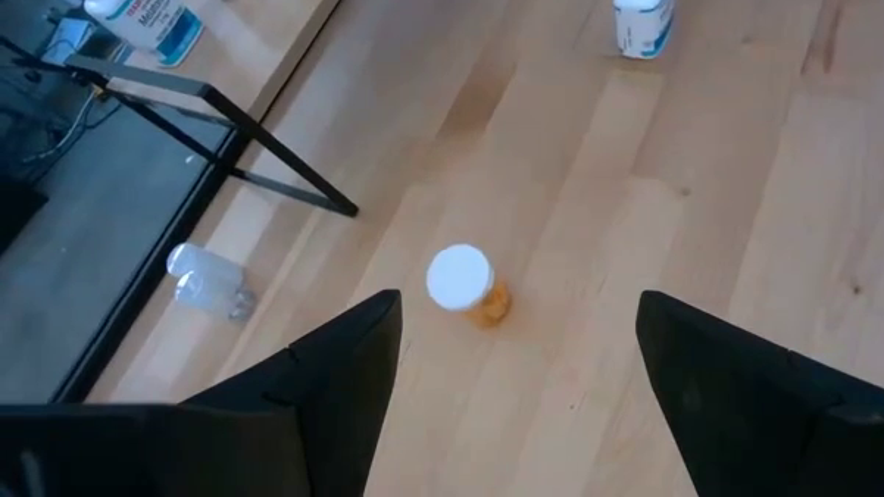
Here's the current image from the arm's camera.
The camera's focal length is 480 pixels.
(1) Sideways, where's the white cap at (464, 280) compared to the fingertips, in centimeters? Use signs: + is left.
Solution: +2
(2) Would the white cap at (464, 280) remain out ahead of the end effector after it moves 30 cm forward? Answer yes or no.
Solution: No
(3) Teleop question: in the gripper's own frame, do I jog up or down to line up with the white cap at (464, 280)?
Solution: down
